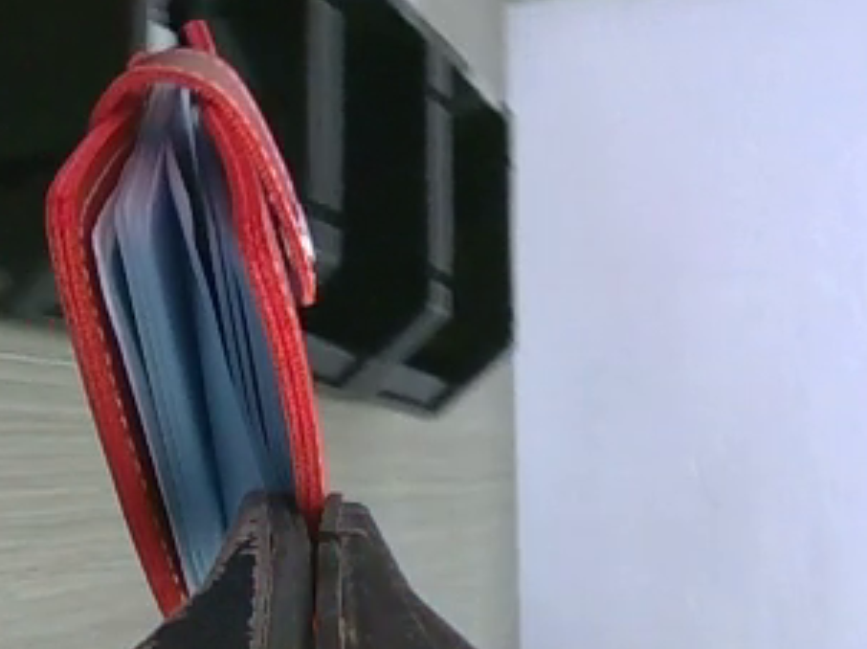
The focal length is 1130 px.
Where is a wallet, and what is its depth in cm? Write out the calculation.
Location: (179, 236)
Opposite edges: (76, 350), (315, 278)
Size in pixels = √((315 - 76)² + (350 - 278)²) = 250 px
True size ≈ 3.2 cm
Depth = focal length · true size / size in pixels = 1130 · 3.2 / 250 = 14.5 cm
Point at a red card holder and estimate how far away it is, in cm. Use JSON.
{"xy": [262, 205], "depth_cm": 14.0}
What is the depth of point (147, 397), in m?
0.141
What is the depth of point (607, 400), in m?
0.892
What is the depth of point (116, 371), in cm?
13.9
